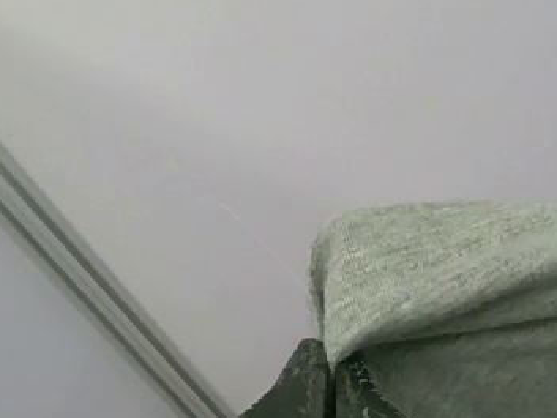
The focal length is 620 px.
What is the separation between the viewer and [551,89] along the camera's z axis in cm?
39.1

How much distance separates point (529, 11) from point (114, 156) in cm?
31.5

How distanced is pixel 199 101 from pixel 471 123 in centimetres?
19.1

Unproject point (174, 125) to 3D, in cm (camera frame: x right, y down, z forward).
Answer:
(-7.5, -6.0, 47.0)

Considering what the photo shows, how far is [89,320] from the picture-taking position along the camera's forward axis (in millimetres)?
561

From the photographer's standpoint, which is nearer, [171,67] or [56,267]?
[171,67]

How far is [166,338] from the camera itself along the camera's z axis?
1.897 feet

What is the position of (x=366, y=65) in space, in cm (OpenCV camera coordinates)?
(5.9, -9.4, 41.5)

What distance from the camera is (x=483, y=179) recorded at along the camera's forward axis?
43.1 centimetres

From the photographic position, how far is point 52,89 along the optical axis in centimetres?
48.2

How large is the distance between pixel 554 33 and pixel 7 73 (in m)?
0.384

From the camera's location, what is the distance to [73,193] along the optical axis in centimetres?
52.3

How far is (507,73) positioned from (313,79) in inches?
5.03

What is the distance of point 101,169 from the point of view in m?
0.505

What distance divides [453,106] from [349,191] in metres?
0.098

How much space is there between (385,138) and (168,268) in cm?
22.2

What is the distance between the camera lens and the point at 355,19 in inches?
15.85

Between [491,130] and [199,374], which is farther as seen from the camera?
[199,374]

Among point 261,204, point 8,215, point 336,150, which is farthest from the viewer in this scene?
point 8,215

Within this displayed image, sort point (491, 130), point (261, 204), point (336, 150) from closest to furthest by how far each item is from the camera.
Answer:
point (491, 130) < point (336, 150) < point (261, 204)

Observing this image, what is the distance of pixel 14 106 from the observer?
1.633 feet

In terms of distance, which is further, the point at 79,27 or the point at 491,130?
the point at 79,27

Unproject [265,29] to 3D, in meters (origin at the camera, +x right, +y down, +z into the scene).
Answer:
(-0.007, -0.117, 0.421)
